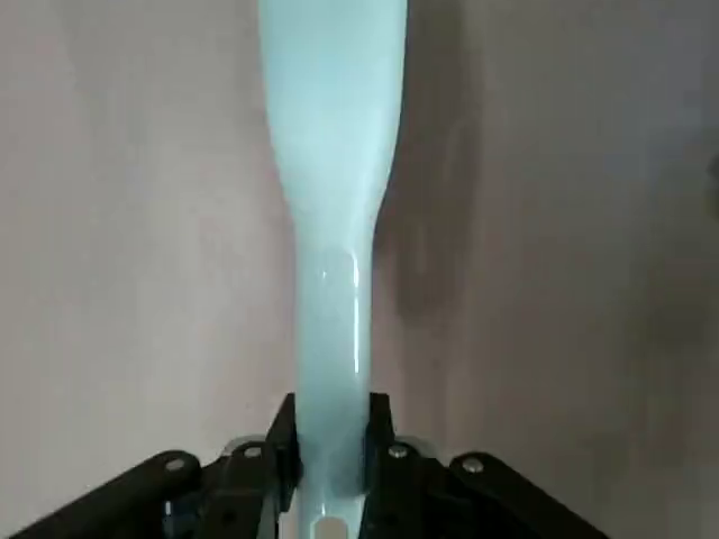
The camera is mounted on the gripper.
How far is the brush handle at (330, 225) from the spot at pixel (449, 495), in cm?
around 7.8 cm
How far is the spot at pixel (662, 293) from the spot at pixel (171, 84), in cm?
around 27.5 cm
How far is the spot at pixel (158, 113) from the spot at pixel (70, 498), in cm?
around 26.1 cm
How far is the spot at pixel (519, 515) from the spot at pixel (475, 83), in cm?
around 18.5 cm
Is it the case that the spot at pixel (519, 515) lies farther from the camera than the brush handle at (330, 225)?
no
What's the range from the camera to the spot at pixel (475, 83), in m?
around 0.205 m
